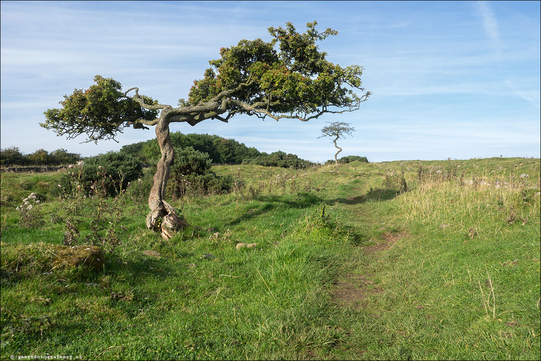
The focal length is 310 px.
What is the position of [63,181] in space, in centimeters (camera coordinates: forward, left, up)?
(1616, 1082, -6)

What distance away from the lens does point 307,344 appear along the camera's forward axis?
3697mm

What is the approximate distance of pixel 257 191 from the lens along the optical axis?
14.9 metres

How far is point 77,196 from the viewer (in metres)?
7.08

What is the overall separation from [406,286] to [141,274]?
457 centimetres

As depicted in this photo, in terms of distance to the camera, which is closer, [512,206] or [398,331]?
[398,331]

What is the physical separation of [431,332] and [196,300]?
11.0 feet

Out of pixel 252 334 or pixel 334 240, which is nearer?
pixel 252 334

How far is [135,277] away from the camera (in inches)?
210

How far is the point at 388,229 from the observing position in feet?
29.4

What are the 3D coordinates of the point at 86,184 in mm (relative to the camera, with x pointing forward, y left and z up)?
(15344, 9138, -212)

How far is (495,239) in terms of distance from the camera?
237 inches

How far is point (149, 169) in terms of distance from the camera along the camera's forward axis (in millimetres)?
16984

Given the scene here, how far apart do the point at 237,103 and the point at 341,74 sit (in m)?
4.47

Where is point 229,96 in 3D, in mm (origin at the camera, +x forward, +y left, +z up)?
(13508, 1798, 3664)

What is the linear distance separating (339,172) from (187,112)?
20076 mm

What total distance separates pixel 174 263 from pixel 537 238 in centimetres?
678

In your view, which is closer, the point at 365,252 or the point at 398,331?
the point at 398,331

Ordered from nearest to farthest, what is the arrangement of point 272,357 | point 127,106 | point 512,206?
point 272,357
point 512,206
point 127,106

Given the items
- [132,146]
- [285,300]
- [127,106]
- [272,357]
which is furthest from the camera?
[132,146]

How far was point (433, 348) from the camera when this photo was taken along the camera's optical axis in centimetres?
352

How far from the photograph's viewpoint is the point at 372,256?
6996mm

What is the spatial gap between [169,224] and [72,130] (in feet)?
27.0
